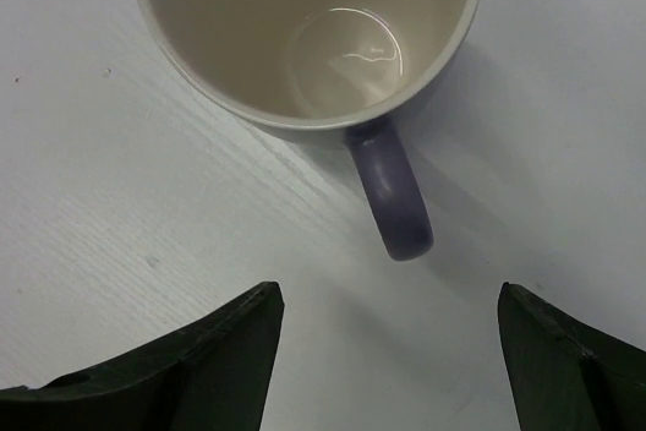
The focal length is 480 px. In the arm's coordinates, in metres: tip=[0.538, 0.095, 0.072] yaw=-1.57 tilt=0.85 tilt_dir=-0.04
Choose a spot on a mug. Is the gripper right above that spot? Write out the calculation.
Mug: pixel (305, 17)
Spot straight below the gripper: (383, 271)
Error right in the image ≈ -0.033 m
Error up in the image ≈ 0.108 m
Image right, in the arm's axes = (cos(yaw), sin(yaw)) = (cos(-1.57), sin(-1.57)) = (0.001, -1.000)
Image up, in the arm's axes = (-sin(yaw), cos(yaw)) = (1.000, 0.001)
Move = error right × image right + error up × image up = -0.033 × (0.001, -1.000) + 0.108 × (1.000, 0.001) = (0.108, 0.033) m
New position = tip + move = (0.538, 0.095) + (0.108, 0.033) = (0.646, 0.128) m
Distance to move = √(0.108² + 0.033²) = 0.113 m
Lined up (within 0.02 m)? 0.113 ≥ 0.02, so no
